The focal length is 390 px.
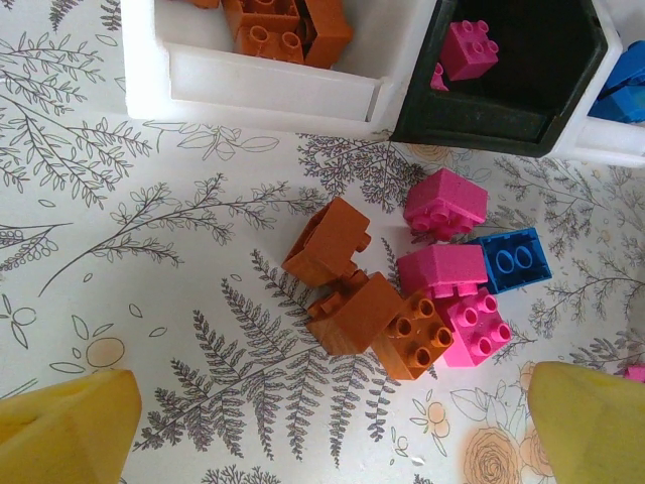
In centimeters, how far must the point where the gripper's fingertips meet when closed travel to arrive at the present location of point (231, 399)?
8.5

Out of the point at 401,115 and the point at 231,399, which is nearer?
the point at 231,399

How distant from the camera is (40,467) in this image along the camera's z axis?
0.214 ft

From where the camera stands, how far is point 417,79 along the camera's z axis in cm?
18.3

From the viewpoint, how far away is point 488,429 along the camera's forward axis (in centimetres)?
20.9

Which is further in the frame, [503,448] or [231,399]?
[503,448]

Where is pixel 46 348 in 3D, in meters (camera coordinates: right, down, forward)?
(-0.102, 0.038, 0.141)

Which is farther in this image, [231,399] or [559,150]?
[559,150]

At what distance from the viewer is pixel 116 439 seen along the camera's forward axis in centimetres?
8.6

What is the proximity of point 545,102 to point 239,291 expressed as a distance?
8.49 inches

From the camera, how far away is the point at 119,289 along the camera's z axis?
0.156 m

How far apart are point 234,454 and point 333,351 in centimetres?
5.7

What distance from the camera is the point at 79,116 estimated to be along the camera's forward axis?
0.168 metres

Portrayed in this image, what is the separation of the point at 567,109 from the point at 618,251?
0.140 m

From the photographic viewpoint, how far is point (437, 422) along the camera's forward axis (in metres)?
0.197

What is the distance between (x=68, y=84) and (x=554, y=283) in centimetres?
29.9

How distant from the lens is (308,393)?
176 millimetres

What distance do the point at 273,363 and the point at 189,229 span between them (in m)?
0.070

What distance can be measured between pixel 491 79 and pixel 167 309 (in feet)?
0.852

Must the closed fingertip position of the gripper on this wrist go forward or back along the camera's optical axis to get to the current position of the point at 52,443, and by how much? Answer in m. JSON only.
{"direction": "back", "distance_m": 0.026}

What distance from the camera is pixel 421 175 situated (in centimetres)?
24.0

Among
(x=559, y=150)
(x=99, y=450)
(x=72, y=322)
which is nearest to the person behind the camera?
(x=99, y=450)

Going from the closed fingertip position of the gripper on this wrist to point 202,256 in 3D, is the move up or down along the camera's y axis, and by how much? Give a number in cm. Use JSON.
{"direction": "up", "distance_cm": 2.8}

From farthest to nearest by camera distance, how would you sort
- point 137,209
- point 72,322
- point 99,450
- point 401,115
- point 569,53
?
1. point 569,53
2. point 401,115
3. point 137,209
4. point 72,322
5. point 99,450

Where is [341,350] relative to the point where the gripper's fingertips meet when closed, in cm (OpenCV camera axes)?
(0.5, 1.2, 7.5)

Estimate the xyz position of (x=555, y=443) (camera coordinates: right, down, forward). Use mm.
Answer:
(50, 44, 84)

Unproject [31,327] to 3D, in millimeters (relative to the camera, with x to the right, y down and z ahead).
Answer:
(-107, 31, 141)
